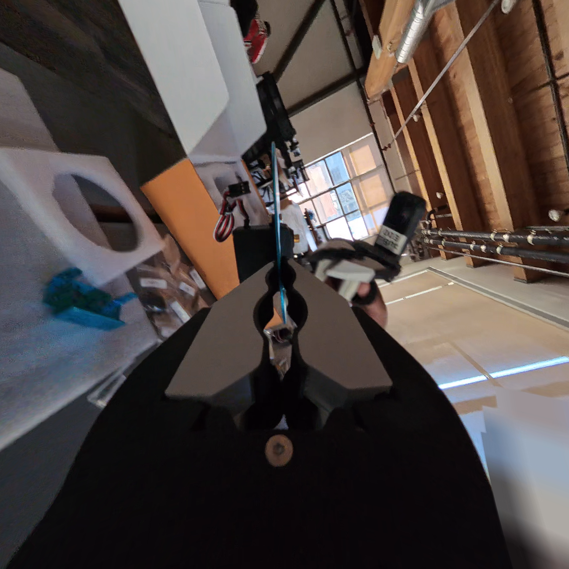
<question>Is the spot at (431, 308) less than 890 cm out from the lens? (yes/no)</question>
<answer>Yes.</answer>
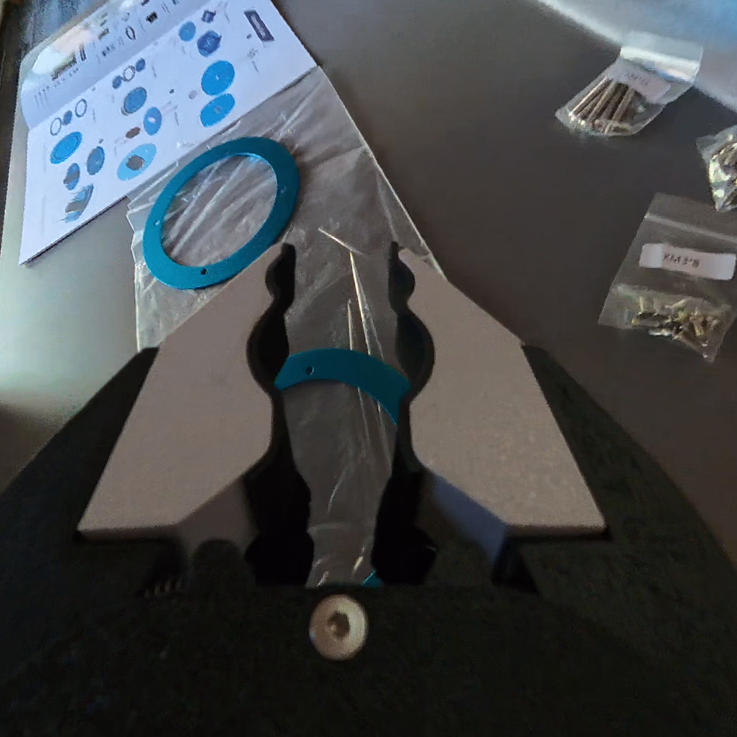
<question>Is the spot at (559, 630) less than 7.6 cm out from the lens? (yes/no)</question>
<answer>Yes.</answer>
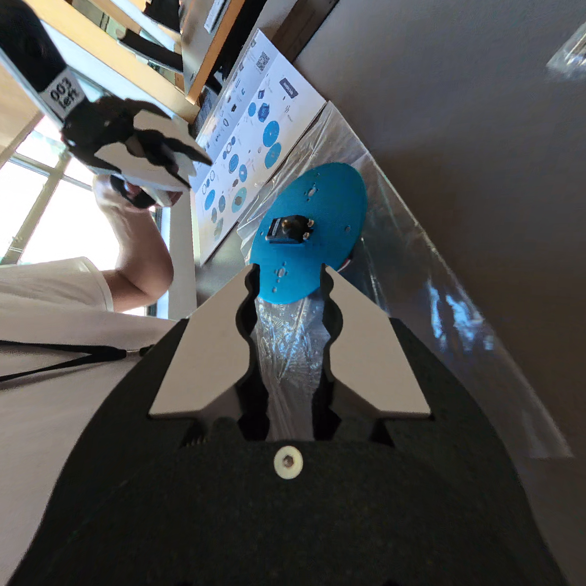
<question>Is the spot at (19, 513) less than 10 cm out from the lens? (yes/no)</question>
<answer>No.</answer>
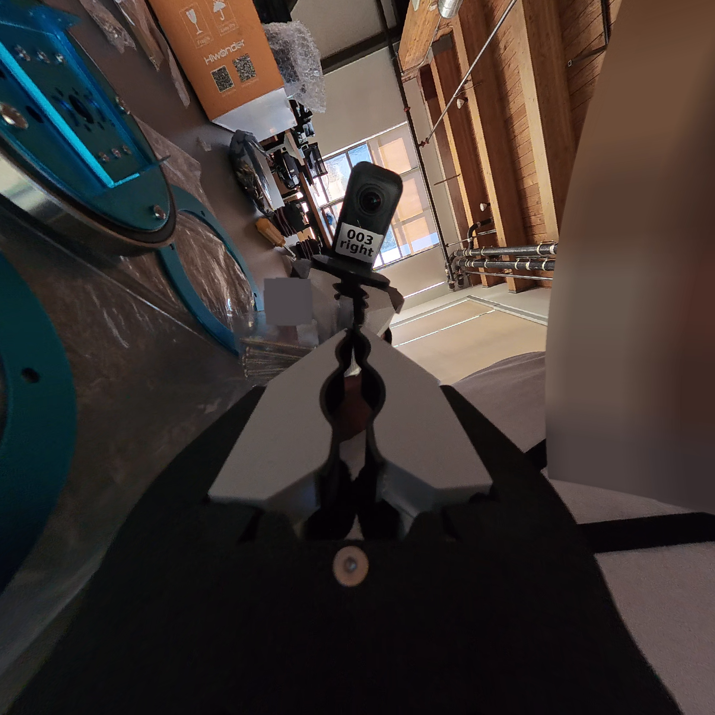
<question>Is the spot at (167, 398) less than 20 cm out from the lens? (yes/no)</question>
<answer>Yes.</answer>
